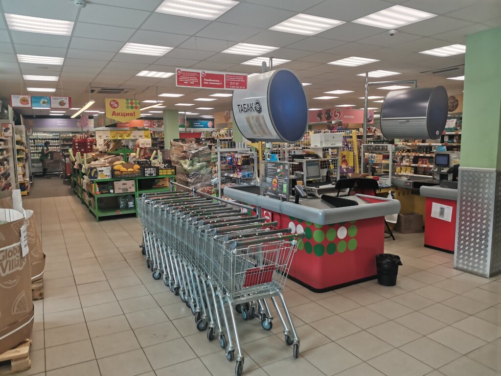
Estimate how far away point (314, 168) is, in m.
6.574
